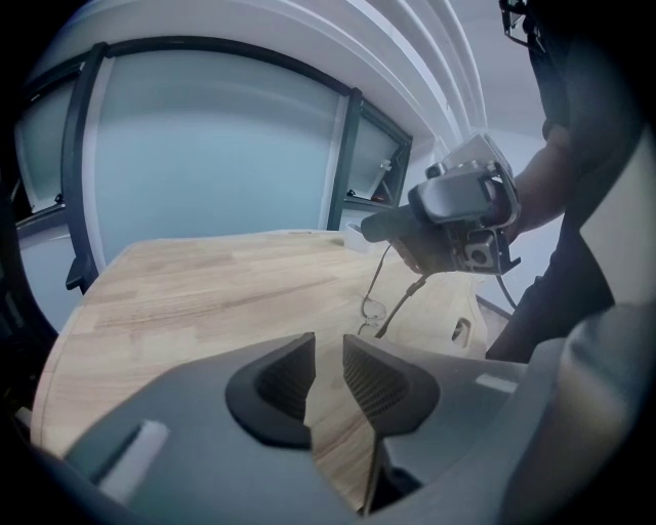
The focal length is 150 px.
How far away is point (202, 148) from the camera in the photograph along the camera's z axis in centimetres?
58.8

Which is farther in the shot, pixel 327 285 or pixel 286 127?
pixel 286 127

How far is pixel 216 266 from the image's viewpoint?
1.097 ft

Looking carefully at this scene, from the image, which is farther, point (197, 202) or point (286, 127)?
point (286, 127)

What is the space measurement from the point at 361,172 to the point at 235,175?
4.422 feet

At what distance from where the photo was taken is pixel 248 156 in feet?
2.51

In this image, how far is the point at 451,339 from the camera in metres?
0.23

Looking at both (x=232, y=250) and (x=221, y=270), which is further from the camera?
(x=232, y=250)

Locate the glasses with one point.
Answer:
(374, 305)

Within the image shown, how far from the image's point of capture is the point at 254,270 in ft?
1.15

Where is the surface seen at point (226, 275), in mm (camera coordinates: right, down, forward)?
(-229, 34, 310)

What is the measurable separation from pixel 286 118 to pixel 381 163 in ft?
4.30

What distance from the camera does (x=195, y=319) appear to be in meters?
0.19

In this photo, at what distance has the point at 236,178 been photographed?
780 mm

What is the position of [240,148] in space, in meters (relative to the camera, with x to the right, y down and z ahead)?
(-0.511, -0.655, 0.714)

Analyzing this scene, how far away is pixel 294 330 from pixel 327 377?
0.09 metres

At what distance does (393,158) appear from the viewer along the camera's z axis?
1.67 m

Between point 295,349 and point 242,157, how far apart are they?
3.452 ft
